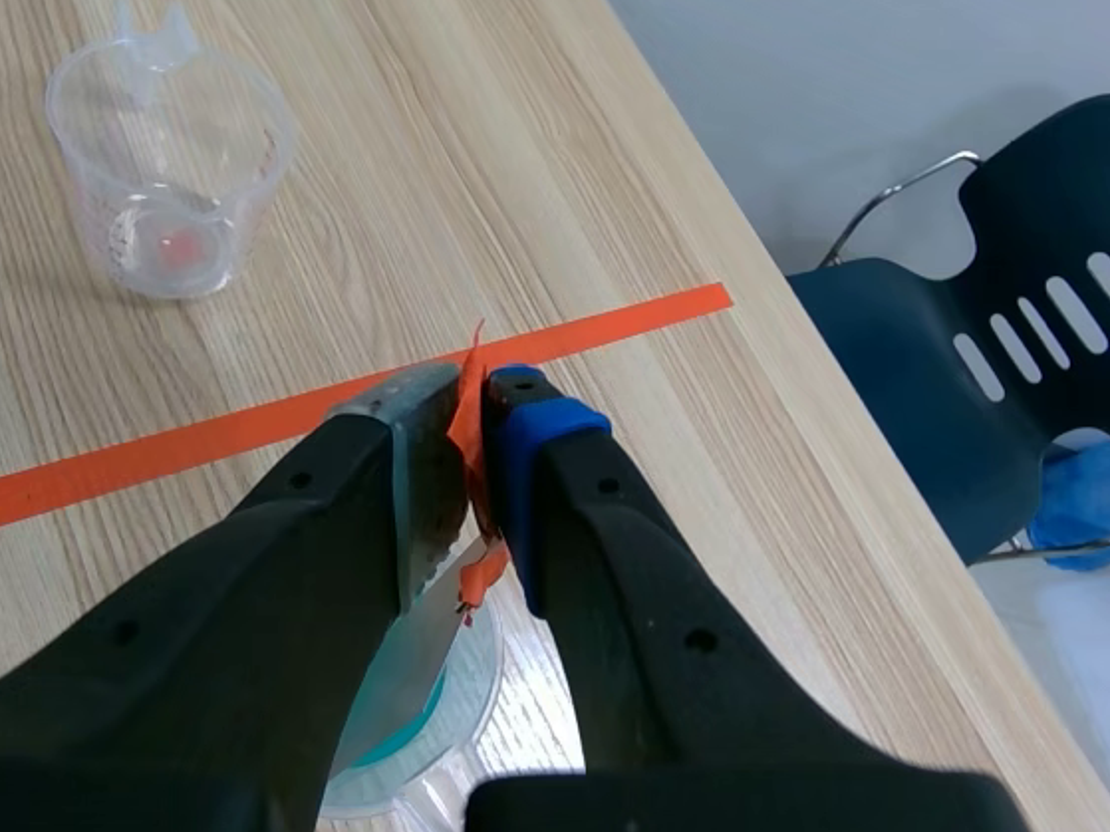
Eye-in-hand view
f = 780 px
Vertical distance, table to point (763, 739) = 12.2 inches.
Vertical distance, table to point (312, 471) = 10.6 inches.
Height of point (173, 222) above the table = 2.5 inches.
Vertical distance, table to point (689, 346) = 0.0 inches.
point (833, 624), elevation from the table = 0.0 inches.
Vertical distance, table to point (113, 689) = 11.4 inches.
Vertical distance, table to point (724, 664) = 12.0 inches.
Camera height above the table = 14.1 inches.
